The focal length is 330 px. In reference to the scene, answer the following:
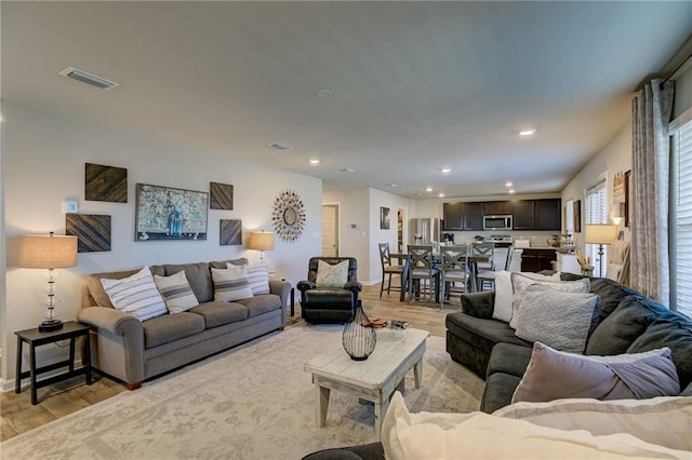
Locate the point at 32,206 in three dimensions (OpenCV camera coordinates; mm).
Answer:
(-2760, -205, 2889)

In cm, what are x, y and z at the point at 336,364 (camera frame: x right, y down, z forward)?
(-6, 90, 219)

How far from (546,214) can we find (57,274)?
10.1m

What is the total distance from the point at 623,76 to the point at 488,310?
7.02ft

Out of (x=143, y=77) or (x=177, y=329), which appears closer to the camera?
(x=143, y=77)

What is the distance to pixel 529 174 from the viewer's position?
6105mm

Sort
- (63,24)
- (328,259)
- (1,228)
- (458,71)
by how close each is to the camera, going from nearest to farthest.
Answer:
(63,24) < (458,71) < (1,228) < (328,259)

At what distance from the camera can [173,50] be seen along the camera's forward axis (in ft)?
6.39

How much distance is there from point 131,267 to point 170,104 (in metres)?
1.89

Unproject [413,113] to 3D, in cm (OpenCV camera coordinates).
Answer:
(62, -107, 301)

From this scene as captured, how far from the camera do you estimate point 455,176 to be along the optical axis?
6.32 meters

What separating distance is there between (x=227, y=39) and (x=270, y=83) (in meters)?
0.56

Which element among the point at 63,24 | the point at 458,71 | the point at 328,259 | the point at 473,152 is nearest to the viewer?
the point at 63,24

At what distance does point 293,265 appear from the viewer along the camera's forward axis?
6.02 metres

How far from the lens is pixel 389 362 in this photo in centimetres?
221

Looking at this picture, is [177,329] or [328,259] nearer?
[177,329]

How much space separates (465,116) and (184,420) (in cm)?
337

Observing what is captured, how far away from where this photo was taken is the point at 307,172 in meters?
5.86

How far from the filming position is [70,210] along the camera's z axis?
3092 mm

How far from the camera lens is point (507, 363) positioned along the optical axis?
2.13m

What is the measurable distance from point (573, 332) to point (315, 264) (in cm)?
368

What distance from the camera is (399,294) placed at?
6.91 metres

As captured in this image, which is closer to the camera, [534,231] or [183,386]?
[183,386]
